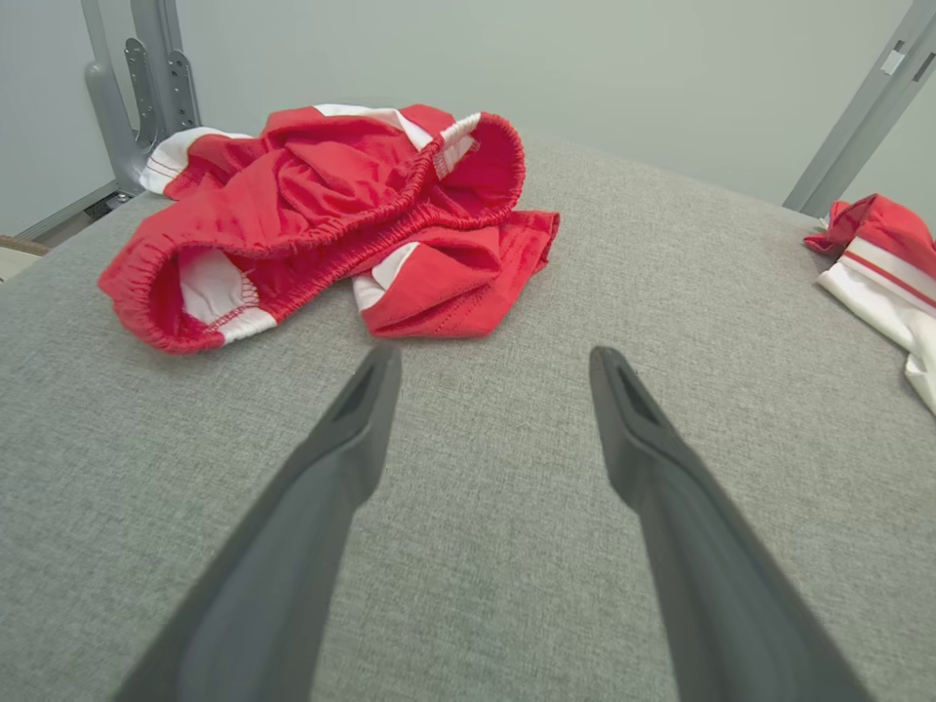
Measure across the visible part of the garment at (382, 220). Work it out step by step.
Physical size: about 17.7 cm
Edge pixels: (134, 236), (539, 211)
Size in pixels = sqrt((539 - 134)^2 + (236 - 211)^2) = 406 px
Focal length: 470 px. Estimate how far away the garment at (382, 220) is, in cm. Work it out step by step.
Distance = focal length * physical size / size in pixels = 470 * 17.7 / 406 = 20.5 cm
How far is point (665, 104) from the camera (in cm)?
64.5
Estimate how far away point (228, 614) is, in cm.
5.5
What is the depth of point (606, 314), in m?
0.24
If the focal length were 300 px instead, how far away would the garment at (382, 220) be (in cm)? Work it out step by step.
Distance = focal length * physical size / size in pixels = 300 * 17.7 / 406 = 13.1 cm
